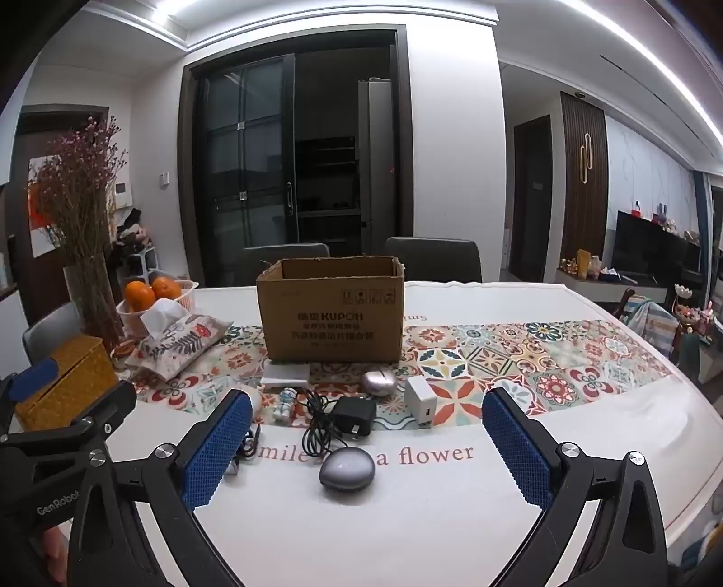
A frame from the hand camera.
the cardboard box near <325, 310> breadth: 8.8 inches
